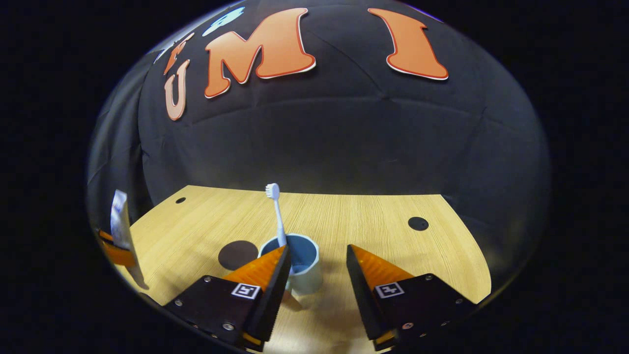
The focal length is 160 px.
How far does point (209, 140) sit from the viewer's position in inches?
17.14

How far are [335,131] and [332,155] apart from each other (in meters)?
0.070

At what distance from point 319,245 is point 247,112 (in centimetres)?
40.3

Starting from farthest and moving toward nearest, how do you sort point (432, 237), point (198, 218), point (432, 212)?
point (198, 218), point (432, 212), point (432, 237)

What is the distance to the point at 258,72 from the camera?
27.2cm

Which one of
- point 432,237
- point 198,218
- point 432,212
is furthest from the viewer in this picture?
point 198,218

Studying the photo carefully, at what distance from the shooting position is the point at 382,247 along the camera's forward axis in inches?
10.45

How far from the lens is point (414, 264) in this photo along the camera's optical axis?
20.5 centimetres

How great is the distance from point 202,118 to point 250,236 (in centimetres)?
45.3

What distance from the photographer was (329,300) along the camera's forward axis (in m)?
0.173

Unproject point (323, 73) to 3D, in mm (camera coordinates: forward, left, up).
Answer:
(262, -17, 264)

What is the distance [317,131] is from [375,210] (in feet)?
0.870

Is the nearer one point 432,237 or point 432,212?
point 432,237

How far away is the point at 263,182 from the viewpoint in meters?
0.499

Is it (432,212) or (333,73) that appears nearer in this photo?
(333,73)

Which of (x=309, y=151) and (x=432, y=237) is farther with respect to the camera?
(x=309, y=151)

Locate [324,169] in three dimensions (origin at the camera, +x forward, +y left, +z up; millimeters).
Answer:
(422, -22, 37)

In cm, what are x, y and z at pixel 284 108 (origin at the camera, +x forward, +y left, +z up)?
(33.2, 7.5, 19.8)

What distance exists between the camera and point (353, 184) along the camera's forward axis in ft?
1.422

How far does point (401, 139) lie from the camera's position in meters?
0.322

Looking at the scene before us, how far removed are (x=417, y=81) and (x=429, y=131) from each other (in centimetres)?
13.8

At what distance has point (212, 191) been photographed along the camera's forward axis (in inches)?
21.89

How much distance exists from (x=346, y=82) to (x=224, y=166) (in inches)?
19.09
